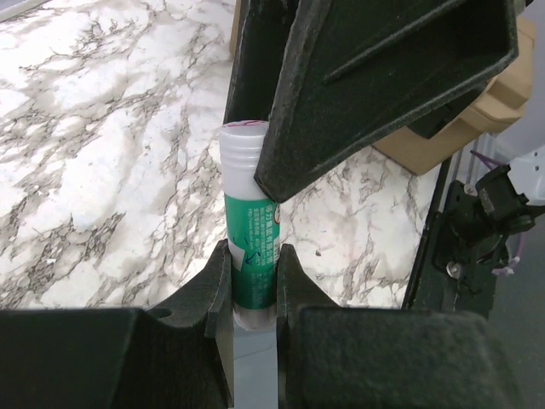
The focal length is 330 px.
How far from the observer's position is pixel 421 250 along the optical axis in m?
0.528

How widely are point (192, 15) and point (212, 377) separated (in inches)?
27.31

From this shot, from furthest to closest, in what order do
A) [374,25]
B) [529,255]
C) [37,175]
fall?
1. [529,255]
2. [37,175]
3. [374,25]

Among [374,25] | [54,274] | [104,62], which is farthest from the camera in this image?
[104,62]

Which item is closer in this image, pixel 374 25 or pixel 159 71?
pixel 374 25

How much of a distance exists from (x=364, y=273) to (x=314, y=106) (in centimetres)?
41.8

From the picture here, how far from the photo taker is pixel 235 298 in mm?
86

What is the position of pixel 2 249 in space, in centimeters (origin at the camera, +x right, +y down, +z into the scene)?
(-29.0, 4.3, 35.0)

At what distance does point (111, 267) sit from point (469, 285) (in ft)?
1.669

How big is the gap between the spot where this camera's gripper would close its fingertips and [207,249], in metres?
0.284

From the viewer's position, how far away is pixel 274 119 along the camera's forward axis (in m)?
0.095

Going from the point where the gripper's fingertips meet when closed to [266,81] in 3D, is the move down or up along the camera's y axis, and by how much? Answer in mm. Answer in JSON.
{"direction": "up", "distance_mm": 67}

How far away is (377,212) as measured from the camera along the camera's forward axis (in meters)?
0.535

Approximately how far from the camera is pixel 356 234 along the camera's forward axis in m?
0.501

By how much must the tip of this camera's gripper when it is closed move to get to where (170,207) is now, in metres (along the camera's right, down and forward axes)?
(-0.128, -0.020, 0.281)

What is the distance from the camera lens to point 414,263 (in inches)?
20.17

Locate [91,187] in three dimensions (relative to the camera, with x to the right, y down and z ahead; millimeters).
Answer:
(-227, -26, 410)

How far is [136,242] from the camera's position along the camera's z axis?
1.299ft

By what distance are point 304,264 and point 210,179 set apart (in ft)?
0.574

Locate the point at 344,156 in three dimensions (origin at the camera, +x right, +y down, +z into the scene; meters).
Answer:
(0.021, -0.016, 0.104)

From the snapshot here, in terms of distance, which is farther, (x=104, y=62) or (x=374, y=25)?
(x=104, y=62)

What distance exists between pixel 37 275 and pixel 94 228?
0.241 feet

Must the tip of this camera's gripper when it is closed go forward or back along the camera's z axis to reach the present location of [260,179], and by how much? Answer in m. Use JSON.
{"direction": "back", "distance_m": 0.048}

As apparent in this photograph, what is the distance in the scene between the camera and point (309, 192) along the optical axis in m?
0.510

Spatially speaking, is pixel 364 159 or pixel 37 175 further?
pixel 364 159

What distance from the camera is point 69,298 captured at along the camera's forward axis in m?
0.348

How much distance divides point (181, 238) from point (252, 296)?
0.317 m
